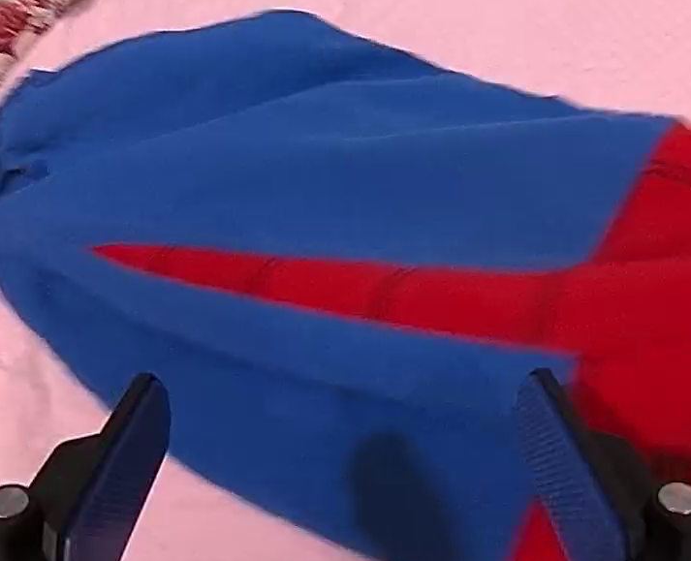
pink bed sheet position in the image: x=646, y=1
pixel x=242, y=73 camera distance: 29.2 cm
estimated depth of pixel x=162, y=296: 21.6 cm
